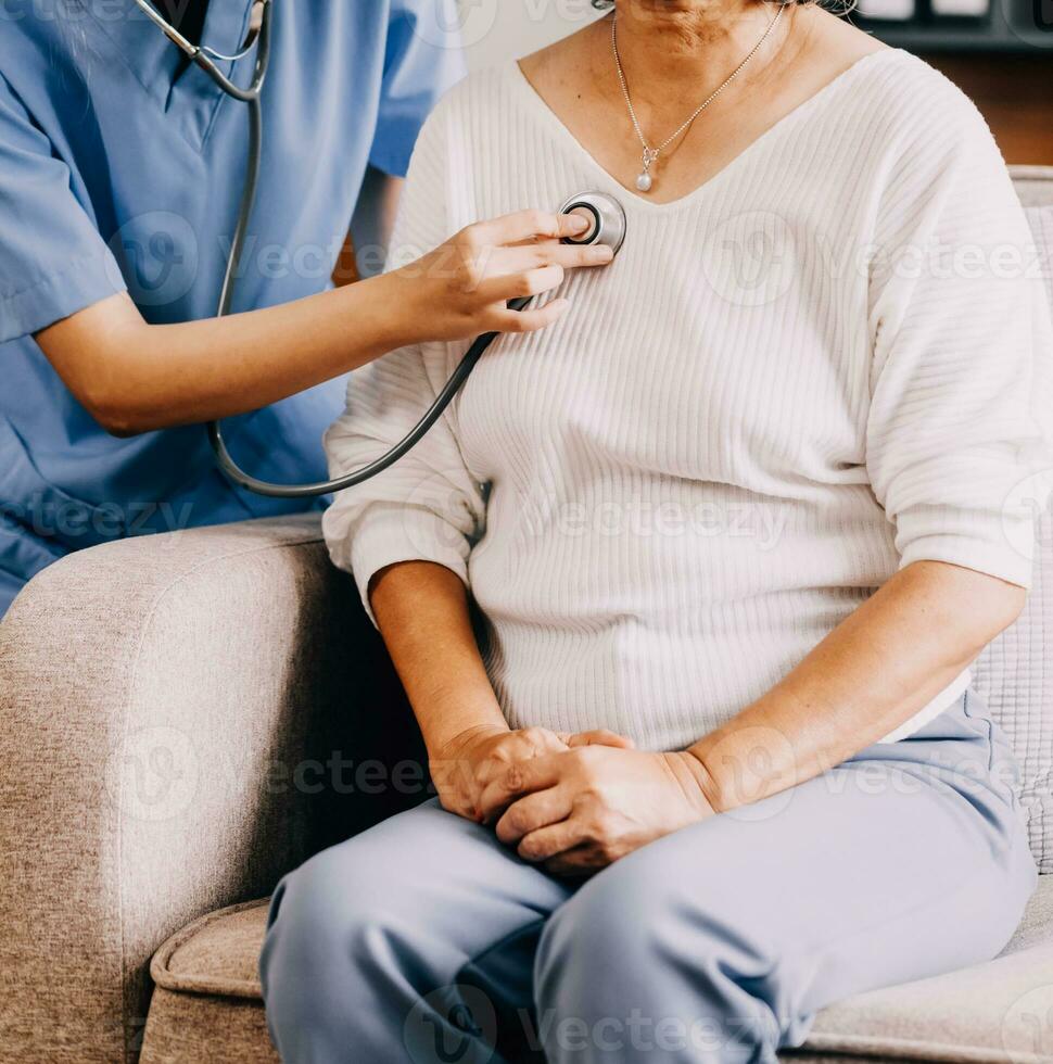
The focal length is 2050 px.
Ignore everything else; how wide is the white knit sweater seen at x=715, y=404? Answer in a sentence. My estimate is 0.52 metres.
I'd like to know the distance between the stethoscope chest piece seen at x=598, y=219 and the white knit sweater seen at x=715, y=404. Tell me briefly. Roughly 0.16 metres in a straight line.
is the stethoscope chest piece seen at x=598, y=219 thinner than 0.02 metres across
(yes/no) No.
Find the distance between the stethoscope chest piece seen at x=598, y=219 and the camera. Tell me briefly. About 1.42 metres.
